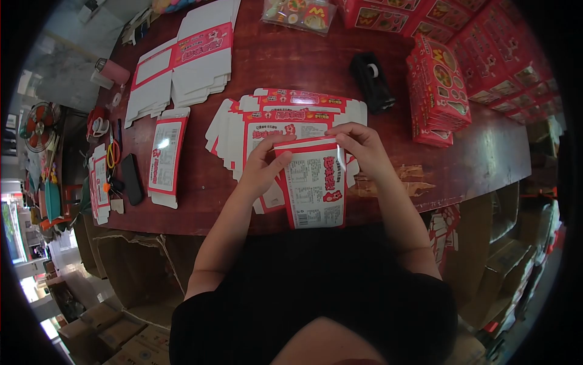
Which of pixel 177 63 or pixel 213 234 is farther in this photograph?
pixel 177 63

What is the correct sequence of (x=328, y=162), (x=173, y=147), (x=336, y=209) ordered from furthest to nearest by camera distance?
1. (x=173, y=147)
2. (x=336, y=209)
3. (x=328, y=162)

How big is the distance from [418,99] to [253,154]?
41.8 centimetres

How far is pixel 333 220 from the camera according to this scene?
382mm

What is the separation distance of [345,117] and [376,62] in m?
0.166

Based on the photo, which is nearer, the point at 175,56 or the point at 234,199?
the point at 234,199

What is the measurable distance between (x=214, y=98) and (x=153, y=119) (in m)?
0.235

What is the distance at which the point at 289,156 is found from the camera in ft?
0.985

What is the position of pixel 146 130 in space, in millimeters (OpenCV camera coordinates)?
(-455, -156, 466)

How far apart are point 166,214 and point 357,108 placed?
1.868 feet

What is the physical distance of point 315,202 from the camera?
0.355 metres

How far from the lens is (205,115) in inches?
17.45

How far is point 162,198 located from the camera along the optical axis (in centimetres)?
44.1

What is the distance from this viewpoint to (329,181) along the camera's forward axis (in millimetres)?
329

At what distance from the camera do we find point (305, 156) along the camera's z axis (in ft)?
1.006

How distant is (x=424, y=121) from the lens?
0.338 meters

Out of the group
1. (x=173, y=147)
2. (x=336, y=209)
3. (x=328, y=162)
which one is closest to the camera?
(x=328, y=162)

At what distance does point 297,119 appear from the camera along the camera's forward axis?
1.351 feet

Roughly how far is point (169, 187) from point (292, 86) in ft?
1.337

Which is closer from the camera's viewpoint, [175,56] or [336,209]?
[336,209]

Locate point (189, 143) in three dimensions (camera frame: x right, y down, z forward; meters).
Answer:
(-0.261, -0.094, 0.446)

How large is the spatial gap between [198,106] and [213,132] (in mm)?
102

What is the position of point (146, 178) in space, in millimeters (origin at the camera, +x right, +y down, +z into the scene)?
(-438, 1, 461)
